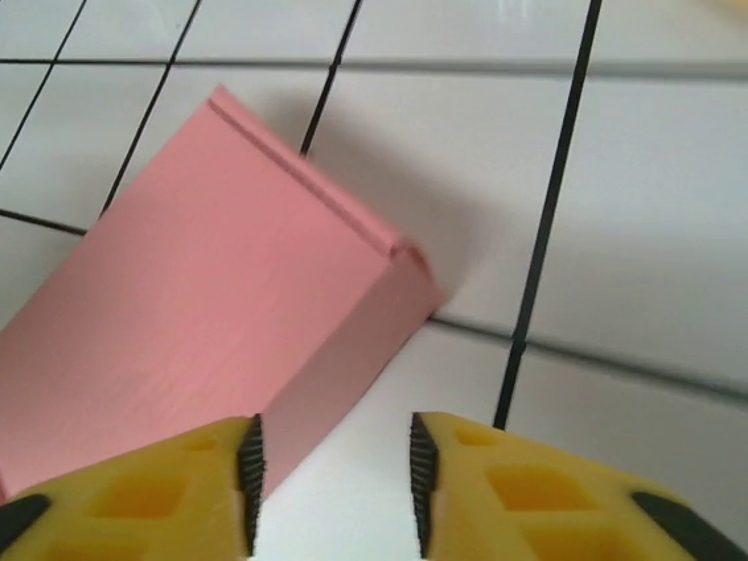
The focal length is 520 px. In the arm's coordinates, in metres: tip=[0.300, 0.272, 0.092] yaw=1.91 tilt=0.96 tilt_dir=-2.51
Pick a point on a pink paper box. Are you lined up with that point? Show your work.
Pink paper box: pixel (235, 287)
Going straight down, the gripper lands at: (434, 461)
Offset right in the image ~ -0.046 m
Offset up in the image ~ 0.049 m
Image right, in the arm's axes = (cos(yaw), sin(yaw)) = (cos(1.91), sin(1.91)) = (-0.333, 0.943)
Image up, in the arm's axes = (-sin(yaw), cos(yaw)) = (-0.943, -0.333)
Move = offset right * image right + offset up * image up = -0.046 * (-0.333, 0.943) + 0.049 * (-0.943, -0.333) = (-0.031, -0.060) m
New position = tip + move = (0.300, 0.272) + (-0.031, -0.060) = (0.269, 0.212) m
Length of the move = sqrt((-0.031)**2 + (-0.060)**2) = 0.068 m
Lined up (within 0.02 m)? 0.068 >= 0.02, so no
